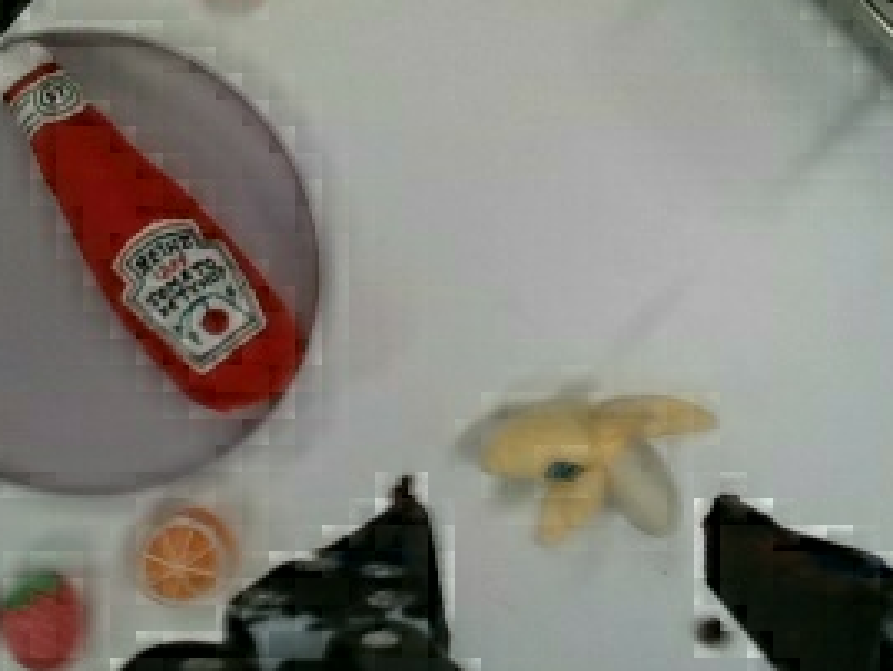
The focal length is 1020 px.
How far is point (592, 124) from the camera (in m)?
0.588
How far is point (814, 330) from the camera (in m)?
0.582
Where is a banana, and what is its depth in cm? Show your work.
Pixel: (585, 450)
Endpoints: (585, 390), (596, 512)
Apparent size = √((596 - 585)² + (512 - 390)²) = 122 px
Physical size ≈ 6.9 cm
Depth = focal length · physical size / apparent size = 1020 · 6.9 / 122 = 57.7 cm
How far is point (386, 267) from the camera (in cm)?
58.3
